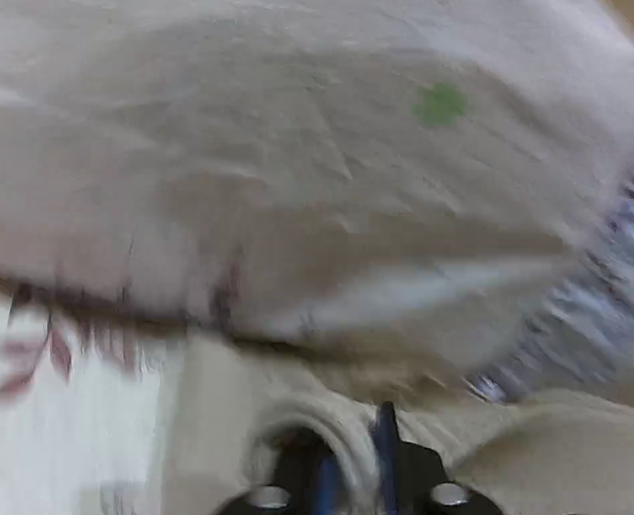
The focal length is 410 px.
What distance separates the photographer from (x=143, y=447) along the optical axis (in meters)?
0.207

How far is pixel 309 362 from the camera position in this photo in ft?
0.942

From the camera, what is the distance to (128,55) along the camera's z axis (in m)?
0.157

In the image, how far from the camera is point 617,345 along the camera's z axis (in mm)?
318

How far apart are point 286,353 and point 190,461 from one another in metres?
0.104

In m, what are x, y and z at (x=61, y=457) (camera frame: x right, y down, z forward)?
(-0.146, 0.103, 0.178)

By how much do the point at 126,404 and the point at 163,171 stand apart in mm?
139

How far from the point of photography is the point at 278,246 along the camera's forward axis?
226 mm

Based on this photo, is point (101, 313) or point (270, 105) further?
point (101, 313)

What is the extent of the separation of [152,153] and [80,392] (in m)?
0.146

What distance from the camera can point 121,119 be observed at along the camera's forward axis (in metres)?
0.173

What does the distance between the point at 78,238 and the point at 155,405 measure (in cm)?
11.1

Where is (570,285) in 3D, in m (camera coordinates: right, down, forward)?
(0.214, 0.018, 0.302)

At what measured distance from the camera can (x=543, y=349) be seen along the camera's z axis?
0.321 m

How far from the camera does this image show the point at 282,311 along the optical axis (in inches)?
10.22

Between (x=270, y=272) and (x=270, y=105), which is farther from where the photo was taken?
(x=270, y=272)
